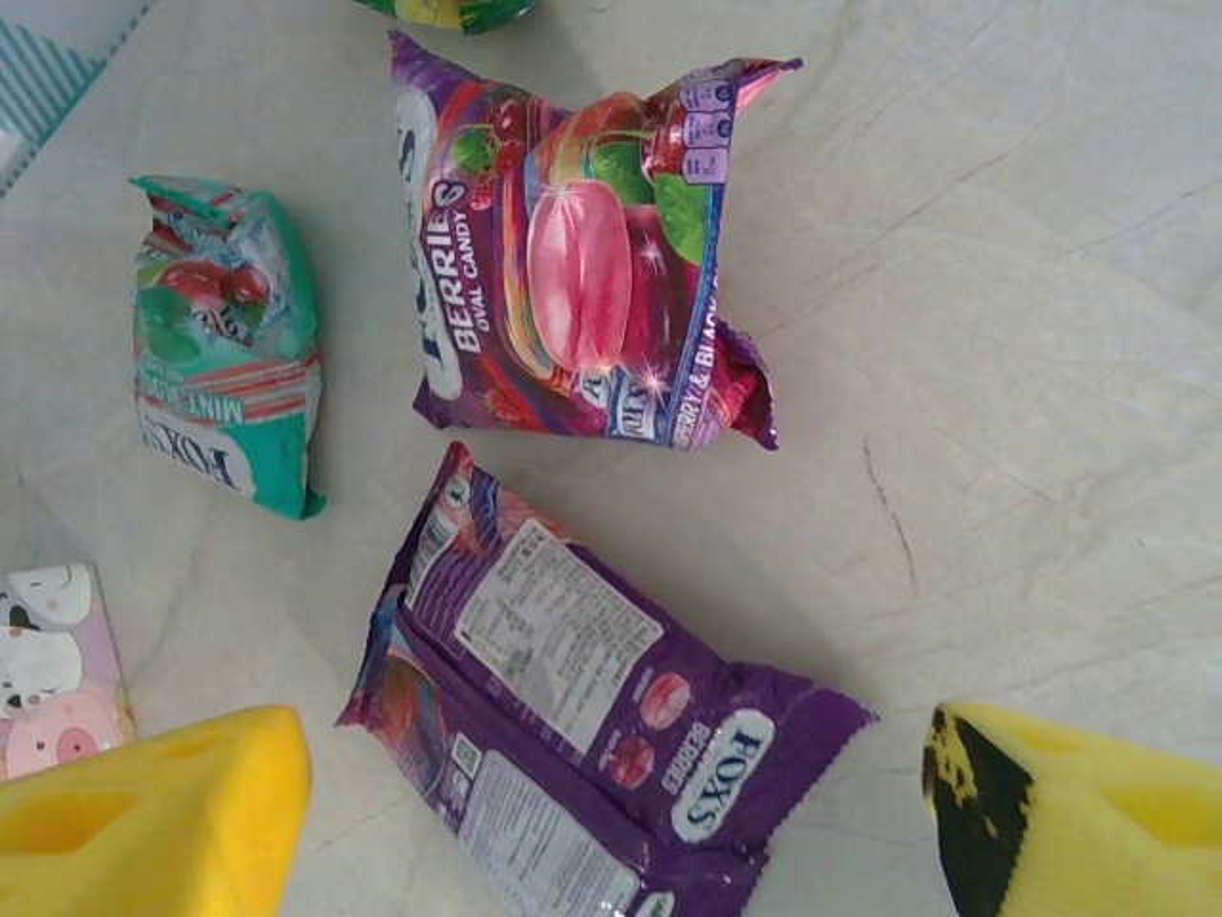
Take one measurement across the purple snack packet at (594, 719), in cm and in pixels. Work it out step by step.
Actual size ≈ 15.5 cm
Opposite edges: (387, 584), (770, 834)
Size in pixels = √((770 − 387)² + (834 − 584)²) = 457 px
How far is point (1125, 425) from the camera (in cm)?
18.3
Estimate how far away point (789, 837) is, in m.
0.224
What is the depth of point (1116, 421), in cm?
18.4
